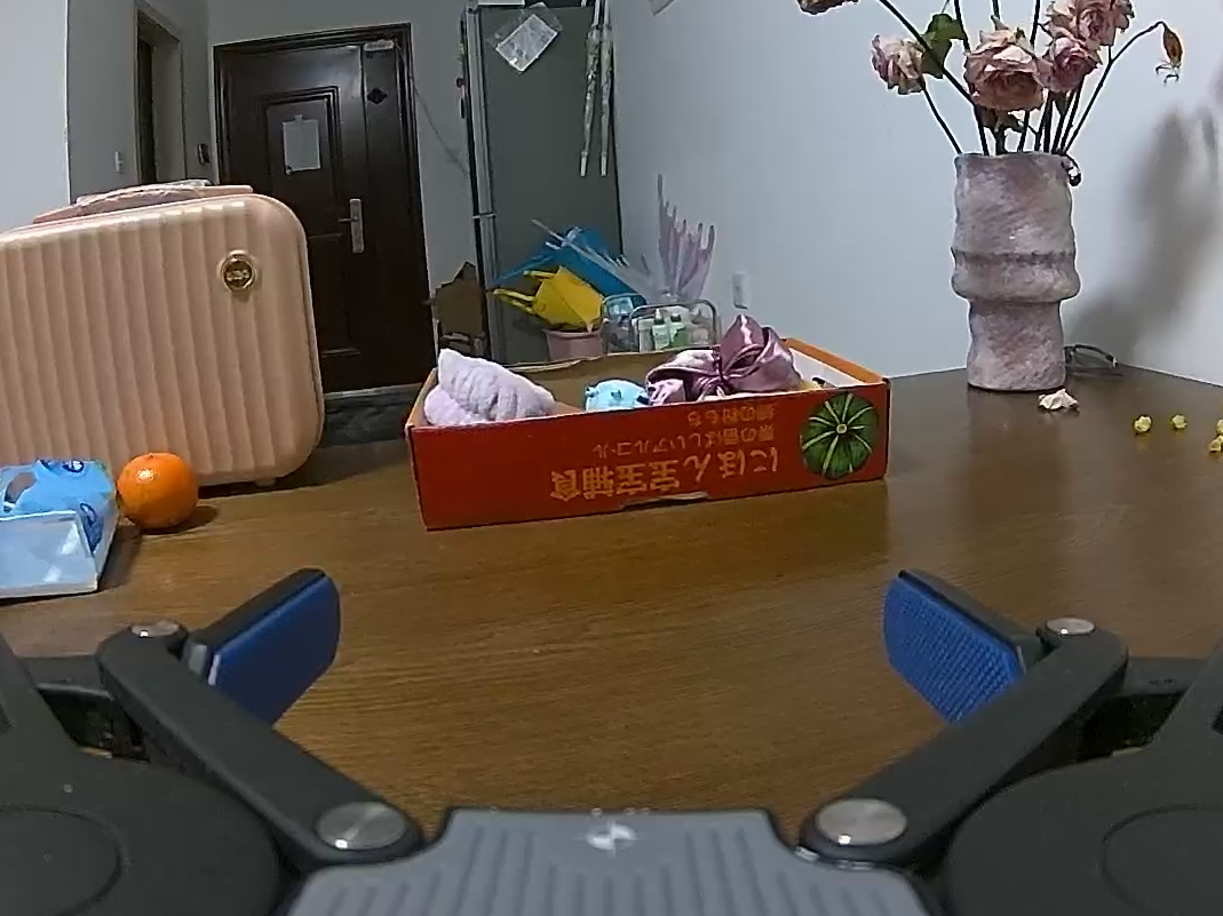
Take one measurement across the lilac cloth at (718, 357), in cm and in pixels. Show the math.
Actual span ≈ 10.2 cm
Edge pixels: (662, 364), (789, 349)
Span in the image = sqrt((789 - 662)^2 + (364 - 349)^2) = 128 px
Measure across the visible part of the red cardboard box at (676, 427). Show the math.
Actual span ≈ 32.5 cm
Edge pixels: (410, 454), (887, 407)
Span in the image = sqrt((887 - 410)^2 + (454 - 407)^2) = 479 px
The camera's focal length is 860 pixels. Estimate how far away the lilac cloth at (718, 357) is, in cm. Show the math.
Depth = focal length * actual span / span in the image = 860 * 10.2 / 128 = 68.5 cm
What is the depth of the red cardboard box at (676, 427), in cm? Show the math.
Depth = focal length * actual span / span in the image = 860 * 32.5 / 479 = 58.4 cm
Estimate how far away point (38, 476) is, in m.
0.488
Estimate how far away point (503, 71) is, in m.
3.151
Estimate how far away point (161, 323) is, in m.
0.609
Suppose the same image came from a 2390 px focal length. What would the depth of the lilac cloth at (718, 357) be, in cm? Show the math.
Depth = focal length * actual span / span in the image = 2390 * 10.2 / 128 = 190.5 cm
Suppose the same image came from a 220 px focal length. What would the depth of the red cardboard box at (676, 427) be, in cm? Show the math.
Depth = focal length * actual span / span in the image = 220 * 32.5 / 479 = 14.9 cm
